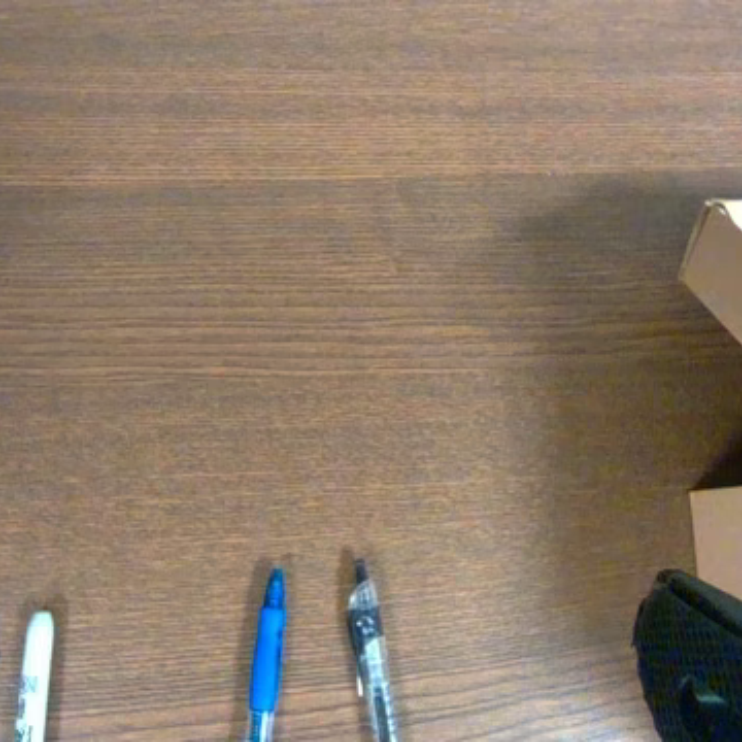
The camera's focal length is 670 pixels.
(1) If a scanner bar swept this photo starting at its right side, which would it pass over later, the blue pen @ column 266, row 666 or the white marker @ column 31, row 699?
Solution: the white marker
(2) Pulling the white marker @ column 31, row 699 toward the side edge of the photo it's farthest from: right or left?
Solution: right
